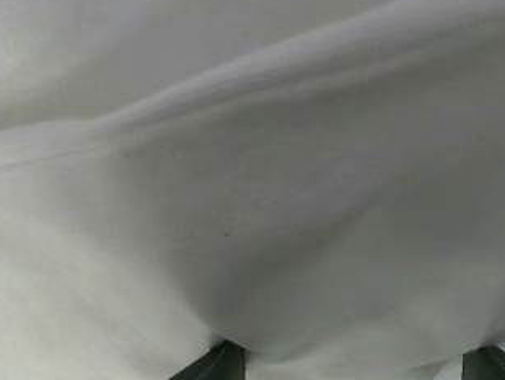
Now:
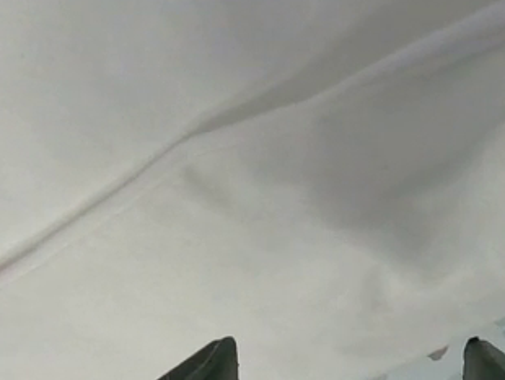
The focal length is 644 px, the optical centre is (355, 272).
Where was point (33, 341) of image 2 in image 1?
out of view
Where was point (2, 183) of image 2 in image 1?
out of view
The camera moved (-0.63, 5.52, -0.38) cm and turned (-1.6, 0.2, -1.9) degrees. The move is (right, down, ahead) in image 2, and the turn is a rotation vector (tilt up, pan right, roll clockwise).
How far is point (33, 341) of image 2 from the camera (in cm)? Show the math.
In image 1: out of view, so can't triangulate
Depth ~ 22.8 cm
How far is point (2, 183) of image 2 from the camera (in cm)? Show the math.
In image 1: out of view, so can't triangulate
Depth ~ 17.3 cm
